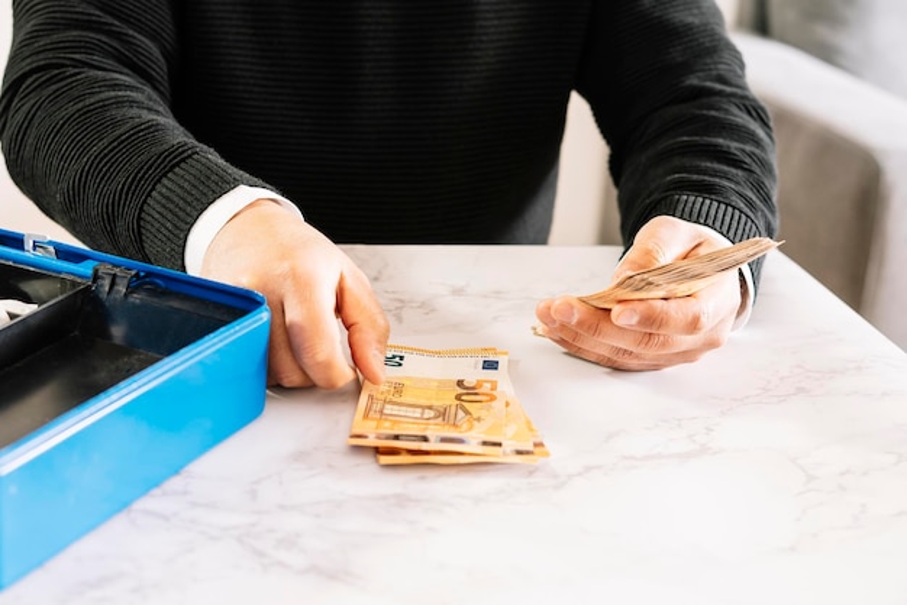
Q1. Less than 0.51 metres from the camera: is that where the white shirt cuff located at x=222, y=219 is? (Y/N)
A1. N

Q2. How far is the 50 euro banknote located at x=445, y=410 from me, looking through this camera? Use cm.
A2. approximately 81.7 centimetres

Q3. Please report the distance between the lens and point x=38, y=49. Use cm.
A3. approximately 104.2 centimetres

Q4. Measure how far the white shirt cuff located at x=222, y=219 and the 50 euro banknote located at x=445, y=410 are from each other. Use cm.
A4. approximately 17.1 centimetres

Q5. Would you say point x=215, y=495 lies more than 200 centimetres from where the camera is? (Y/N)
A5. N

